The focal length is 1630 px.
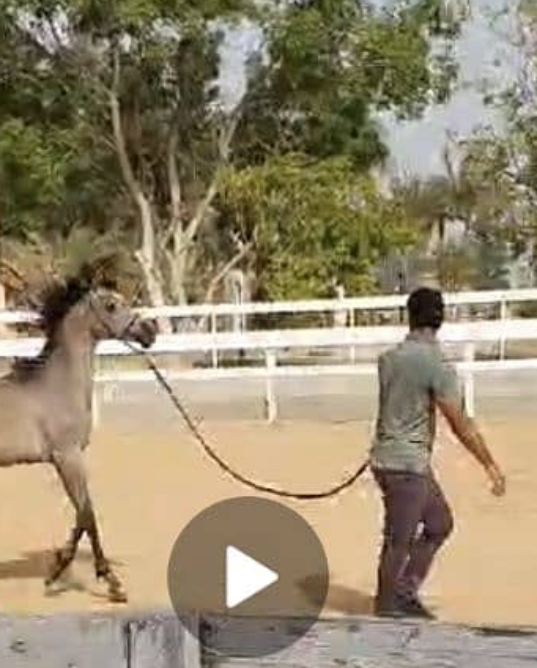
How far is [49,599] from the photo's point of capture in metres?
8.15

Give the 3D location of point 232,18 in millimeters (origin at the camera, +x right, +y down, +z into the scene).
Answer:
(-556, -4848, 24943)

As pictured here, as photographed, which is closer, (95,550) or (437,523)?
(437,523)

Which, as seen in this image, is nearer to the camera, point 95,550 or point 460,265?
point 95,550

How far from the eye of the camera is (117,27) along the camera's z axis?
81.4ft

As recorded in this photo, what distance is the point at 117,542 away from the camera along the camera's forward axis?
1000 centimetres

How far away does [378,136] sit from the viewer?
26682 mm

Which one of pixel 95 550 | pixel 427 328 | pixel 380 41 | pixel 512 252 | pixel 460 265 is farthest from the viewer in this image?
pixel 460 265

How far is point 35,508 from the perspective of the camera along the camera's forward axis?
37.6 feet

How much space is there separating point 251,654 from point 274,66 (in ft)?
76.7

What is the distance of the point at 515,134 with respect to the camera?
28.3 metres

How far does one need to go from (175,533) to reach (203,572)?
1.56 metres

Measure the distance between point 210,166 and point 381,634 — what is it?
2519 cm

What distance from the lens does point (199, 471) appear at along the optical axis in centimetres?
1299

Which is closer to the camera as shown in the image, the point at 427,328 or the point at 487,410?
the point at 427,328

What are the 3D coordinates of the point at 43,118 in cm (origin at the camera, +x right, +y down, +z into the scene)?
(-362, -345, 2607)

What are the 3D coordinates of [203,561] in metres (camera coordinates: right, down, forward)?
(-0.36, 1.28, 9.17)

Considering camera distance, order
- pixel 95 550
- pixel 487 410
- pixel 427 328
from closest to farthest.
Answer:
pixel 427 328
pixel 95 550
pixel 487 410

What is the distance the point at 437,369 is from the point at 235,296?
2462 cm

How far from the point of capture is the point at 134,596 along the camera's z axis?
8.22 m

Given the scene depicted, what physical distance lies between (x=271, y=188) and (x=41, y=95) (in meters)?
4.00

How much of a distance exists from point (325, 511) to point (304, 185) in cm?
1436

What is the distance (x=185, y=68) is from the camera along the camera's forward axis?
84.7ft
